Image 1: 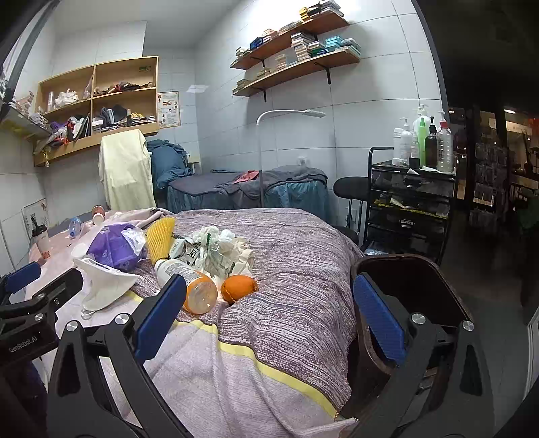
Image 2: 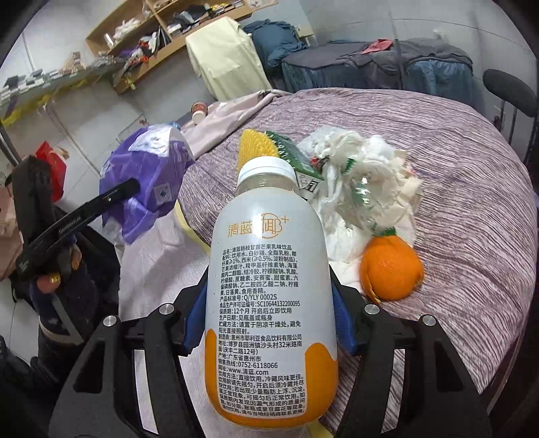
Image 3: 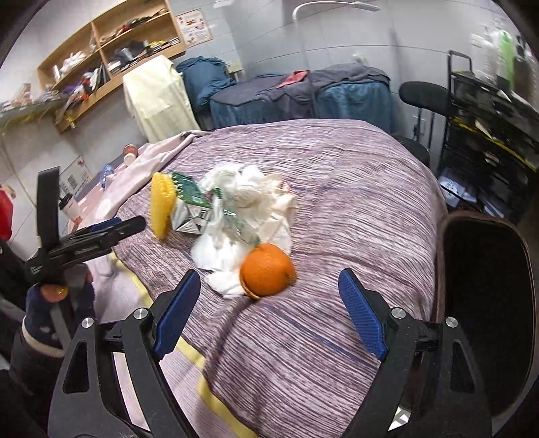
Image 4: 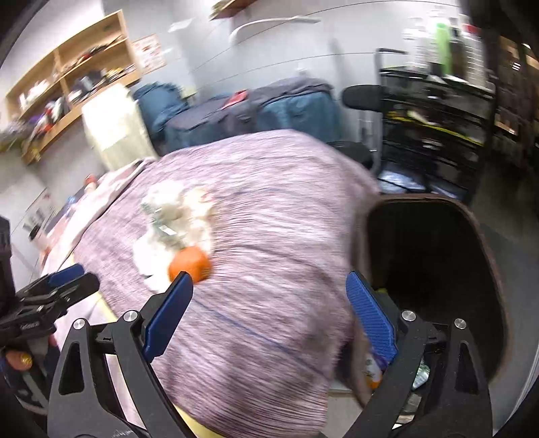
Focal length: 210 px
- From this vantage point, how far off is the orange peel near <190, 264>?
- around 8.2 inches
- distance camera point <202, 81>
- around 85.0 inches
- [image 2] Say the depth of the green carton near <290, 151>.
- around 8.4 inches
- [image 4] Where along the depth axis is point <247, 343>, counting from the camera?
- around 5.1 inches
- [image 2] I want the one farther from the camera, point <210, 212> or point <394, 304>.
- point <210, 212>
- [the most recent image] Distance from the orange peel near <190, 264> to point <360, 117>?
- around 47.3 inches
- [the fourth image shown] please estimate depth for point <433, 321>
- around 11.1 inches
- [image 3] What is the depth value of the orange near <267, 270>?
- around 7.5 inches
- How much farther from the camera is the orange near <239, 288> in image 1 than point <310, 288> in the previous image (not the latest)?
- 5.0 inches
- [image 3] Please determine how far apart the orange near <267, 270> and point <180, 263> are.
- around 5.5 inches
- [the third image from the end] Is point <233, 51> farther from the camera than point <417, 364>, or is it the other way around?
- point <233, 51>
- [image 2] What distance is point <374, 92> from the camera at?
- around 12.3 inches
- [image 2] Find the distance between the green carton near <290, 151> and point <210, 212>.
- around 5.7 inches
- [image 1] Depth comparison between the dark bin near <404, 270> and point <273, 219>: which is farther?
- point <273, 219>
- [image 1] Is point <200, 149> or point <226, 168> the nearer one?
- point <226, 168>
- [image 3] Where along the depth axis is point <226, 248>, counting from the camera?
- around 9.6 inches
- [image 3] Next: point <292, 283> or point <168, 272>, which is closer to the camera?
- point <292, 283>
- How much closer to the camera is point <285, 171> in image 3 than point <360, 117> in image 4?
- 28.6 inches
